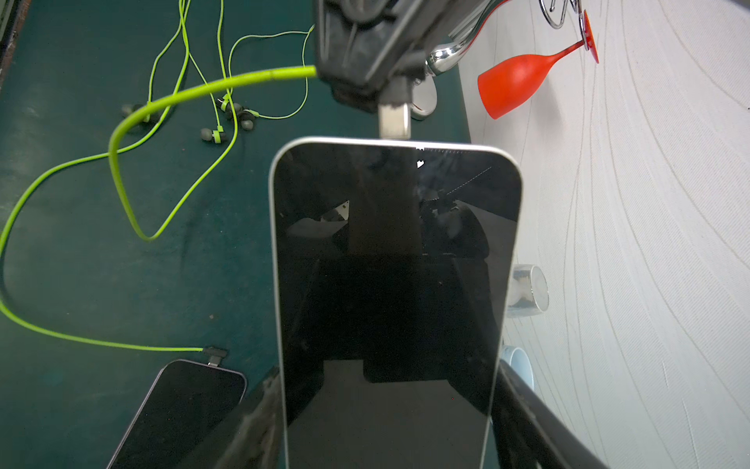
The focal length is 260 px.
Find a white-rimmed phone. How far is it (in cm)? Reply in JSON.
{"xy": [394, 219], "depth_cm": 7.8}
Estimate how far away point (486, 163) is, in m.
0.077
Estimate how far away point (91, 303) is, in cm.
20.8
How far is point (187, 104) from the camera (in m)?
0.289
